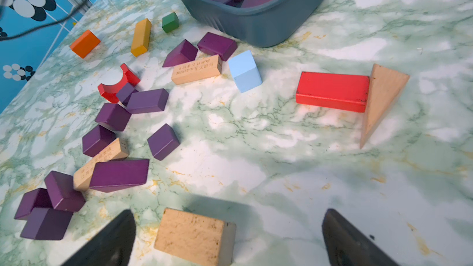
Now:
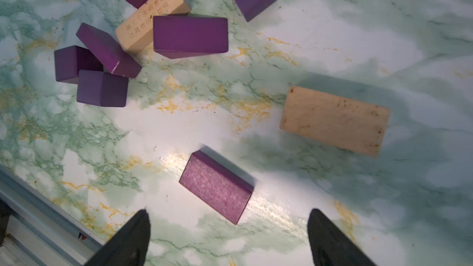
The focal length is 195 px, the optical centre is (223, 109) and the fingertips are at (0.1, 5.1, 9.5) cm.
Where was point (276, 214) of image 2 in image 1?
out of view
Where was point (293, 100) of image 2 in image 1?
[165, 220]
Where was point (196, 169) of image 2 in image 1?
out of view
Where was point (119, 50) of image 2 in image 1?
[71, 189]
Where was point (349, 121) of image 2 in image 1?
[198, 235]
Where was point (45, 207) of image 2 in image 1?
out of view
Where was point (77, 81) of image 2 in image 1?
[28, 218]
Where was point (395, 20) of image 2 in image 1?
[246, 152]
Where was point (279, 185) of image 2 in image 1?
out of view
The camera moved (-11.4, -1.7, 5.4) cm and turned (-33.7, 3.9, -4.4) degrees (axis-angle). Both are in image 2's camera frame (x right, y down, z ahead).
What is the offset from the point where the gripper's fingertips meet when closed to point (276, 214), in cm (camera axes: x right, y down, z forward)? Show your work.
Same point in image 1: out of view, so can't triangulate
Depth by eye: about 16.1 cm
Right of the camera: about 4.4 cm
Down from the camera: about 8.1 cm
Offset = (right, down, depth) - fingertips = (4.4, 8.1, 16.1) - (0.1, 5.1, 9.5) = (4.3, 3.0, 6.6) cm
Would closing now pinch that exact spot? no
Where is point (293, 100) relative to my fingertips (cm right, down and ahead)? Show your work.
Same point in image 1: (165, 220)
Lens distortion: small
Corrected for the turn = (165, 220) rotated by (33.7, -3.9, 4.4) degrees = (155, 92)
Shift in x = 155 - 293 = -138 px
Pixels from centre = 155 - 223 = -68 px
Depth = (focal length * move right - pixels from centre * move ahead) / shift = (195 * (-11.4) - (-68) * 5.4) / (-138) = (-2223 - (-367.2)) / (-138) = -1855.8 / (-138) = 13.4 cm
Right of the camera = (x - centre x) * depth / focal length = (293 - 223) * 13.4 / 195 = 4.8 cm
Down from the camera = (y - centre y) * depth / focal length = (100 - 109) * 13.4 / 195 = -0.6 cm
Offset = (right, down, depth) - fingertips = (4.8, -0.6, 13.4) - (0.1, 5.1, 9.5) = (4.7, -5.7, 3.9) cm
Would closing now pinch that exact spot? no
